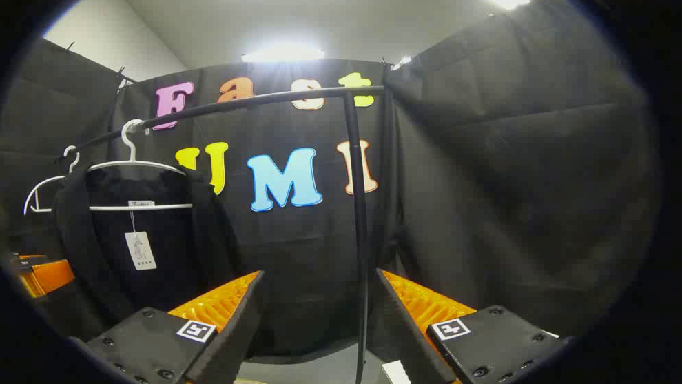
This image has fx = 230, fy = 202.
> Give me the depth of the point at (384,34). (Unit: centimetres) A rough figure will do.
Roughly 197 centimetres.
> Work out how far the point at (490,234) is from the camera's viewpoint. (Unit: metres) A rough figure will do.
Roughly 0.67 metres.
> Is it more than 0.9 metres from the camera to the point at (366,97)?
Yes.
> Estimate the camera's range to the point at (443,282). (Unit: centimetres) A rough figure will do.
Roughly 79 centimetres.
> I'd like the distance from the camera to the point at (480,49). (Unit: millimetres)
Roughly 598 millimetres.
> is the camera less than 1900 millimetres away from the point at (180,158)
Yes.
